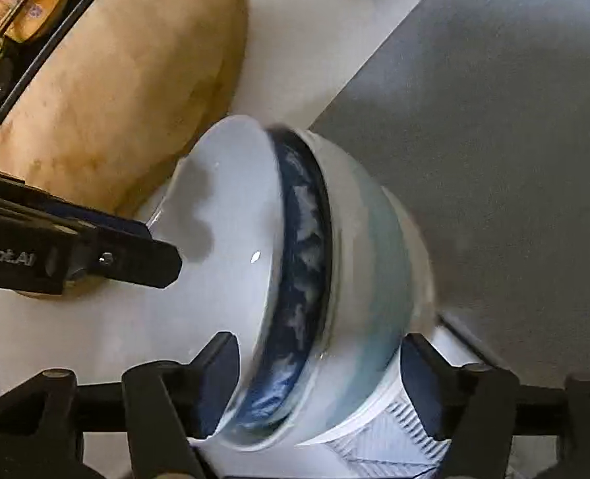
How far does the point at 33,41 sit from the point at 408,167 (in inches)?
16.99

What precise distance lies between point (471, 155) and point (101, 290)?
26.9 centimetres

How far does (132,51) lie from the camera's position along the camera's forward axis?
367 mm

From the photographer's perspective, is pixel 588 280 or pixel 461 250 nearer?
pixel 588 280

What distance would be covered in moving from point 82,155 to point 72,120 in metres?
0.05

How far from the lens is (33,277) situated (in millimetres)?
129

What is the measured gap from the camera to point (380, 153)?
0.26 meters

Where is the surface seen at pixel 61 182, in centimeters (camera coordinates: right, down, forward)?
(-19.6, -4.6, 37.6)

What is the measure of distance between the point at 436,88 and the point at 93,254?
0.20m

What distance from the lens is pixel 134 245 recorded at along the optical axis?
0.17 meters

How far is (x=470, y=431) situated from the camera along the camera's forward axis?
0.228ft

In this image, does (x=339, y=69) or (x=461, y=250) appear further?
(x=339, y=69)

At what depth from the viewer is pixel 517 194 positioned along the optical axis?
22.5 cm

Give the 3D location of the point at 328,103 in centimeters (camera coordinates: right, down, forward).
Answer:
(1.9, -8.0, 28.1)

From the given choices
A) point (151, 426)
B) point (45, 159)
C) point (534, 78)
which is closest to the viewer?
point (151, 426)

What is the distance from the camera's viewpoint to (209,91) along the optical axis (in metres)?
0.31

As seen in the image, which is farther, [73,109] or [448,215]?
[73,109]

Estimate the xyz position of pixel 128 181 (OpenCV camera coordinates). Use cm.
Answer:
(-11.8, -4.0, 33.1)

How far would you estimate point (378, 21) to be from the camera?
0.28 m

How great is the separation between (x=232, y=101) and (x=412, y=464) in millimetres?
245

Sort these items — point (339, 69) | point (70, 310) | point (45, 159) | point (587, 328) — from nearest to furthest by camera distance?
point (587, 328) → point (339, 69) → point (70, 310) → point (45, 159)

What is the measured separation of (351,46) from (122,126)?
18.1cm

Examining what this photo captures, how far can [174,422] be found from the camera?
7.4cm
